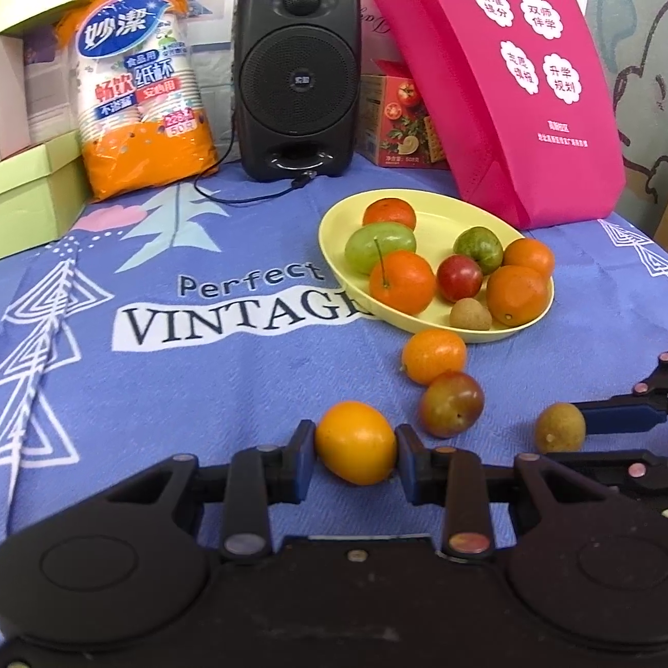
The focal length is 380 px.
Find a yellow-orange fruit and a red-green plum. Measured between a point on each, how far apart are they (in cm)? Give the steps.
Yellow-orange fruit: at (356, 442), depth ~ 13.6 cm
Red-green plum: at (451, 404), depth ~ 16.8 cm
Gap in the image plane ~ 4.4 cm
Depth gap = 16.8 - 13.6 = 3.2 cm
Total distance = sqrt(gap in the image plane**2 + depth gap**2) = sqrt(4.4**2 + 3.2**2) = 5.4 cm
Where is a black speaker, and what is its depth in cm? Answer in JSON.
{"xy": [298, 88], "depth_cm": 31.0}
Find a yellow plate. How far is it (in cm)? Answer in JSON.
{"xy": [341, 216], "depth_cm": 29.6}
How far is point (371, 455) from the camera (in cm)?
13.6
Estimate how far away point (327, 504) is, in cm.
14.8
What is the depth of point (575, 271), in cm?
31.1
